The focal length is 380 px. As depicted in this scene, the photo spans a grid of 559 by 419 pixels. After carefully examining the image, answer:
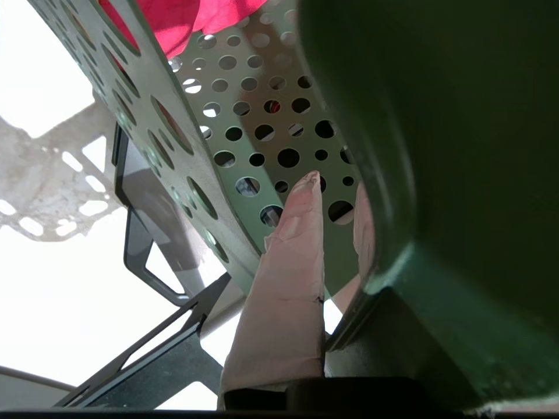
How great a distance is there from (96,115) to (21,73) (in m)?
0.113

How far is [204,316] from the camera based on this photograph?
0.433m

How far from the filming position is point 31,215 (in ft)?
2.336

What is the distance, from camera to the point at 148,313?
96.6 cm

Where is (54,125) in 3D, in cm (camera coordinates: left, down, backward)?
(37.1, -13.9, -64.8)

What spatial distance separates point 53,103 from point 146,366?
456mm

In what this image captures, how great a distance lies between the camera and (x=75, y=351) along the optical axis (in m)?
0.938

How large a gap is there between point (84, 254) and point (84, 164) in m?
0.201

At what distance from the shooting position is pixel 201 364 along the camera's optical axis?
410 millimetres

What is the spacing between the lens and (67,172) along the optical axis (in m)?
0.694

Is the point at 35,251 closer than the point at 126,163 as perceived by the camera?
No

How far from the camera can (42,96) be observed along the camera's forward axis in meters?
0.620

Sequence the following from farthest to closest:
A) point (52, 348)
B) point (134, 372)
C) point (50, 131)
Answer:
point (52, 348) → point (50, 131) → point (134, 372)

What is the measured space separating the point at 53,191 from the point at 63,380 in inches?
22.41

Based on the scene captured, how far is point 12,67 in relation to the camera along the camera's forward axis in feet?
1.930

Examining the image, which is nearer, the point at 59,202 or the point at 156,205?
the point at 156,205

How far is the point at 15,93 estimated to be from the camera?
23.85 inches

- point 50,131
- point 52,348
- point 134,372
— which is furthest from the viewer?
point 52,348

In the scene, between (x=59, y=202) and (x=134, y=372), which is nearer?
(x=134, y=372)

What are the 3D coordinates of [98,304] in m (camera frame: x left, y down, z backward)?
(0.410, 0.218, -0.881)

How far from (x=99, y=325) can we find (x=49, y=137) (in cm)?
48.0

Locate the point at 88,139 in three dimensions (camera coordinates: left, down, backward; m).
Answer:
(0.330, -0.121, -0.676)

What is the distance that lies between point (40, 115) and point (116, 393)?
0.460m
